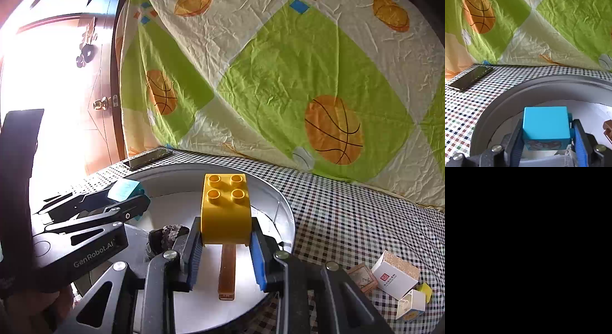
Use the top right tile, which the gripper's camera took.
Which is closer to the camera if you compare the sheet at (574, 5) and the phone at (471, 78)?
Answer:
the sheet
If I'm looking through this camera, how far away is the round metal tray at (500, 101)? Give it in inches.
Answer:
7.6 inches
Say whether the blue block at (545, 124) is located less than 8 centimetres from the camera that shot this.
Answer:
no
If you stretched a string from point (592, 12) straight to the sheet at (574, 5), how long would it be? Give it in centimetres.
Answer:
5.7 centimetres
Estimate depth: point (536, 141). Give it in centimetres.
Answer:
10.0 centimetres
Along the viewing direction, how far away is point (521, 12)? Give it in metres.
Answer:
0.387 metres
